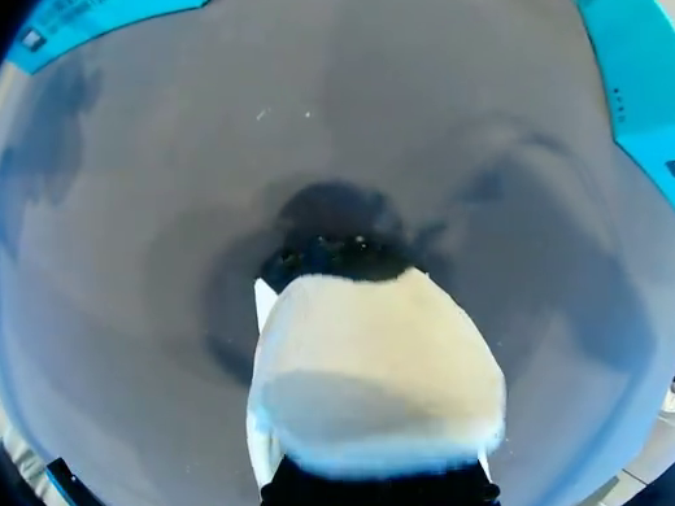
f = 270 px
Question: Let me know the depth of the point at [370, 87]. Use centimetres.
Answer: 14.3 cm

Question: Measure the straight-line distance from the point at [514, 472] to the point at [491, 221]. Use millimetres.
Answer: 272 mm

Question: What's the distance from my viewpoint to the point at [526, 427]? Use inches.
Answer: 6.6 in

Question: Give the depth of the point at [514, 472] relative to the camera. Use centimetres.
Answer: 17.3 cm

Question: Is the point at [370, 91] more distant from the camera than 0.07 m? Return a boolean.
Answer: true

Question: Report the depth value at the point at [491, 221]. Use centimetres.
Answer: 15.3 cm

